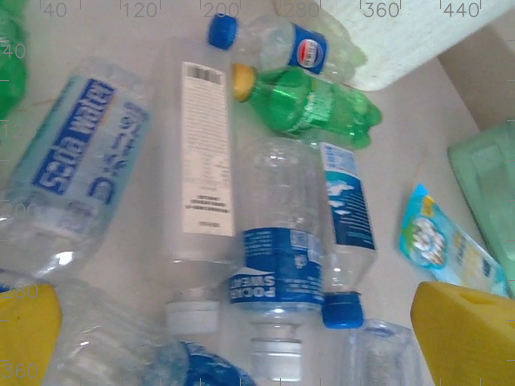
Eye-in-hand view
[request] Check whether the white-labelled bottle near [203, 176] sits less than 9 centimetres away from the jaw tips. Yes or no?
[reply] no
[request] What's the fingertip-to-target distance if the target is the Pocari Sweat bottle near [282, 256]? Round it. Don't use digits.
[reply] thirteen centimetres
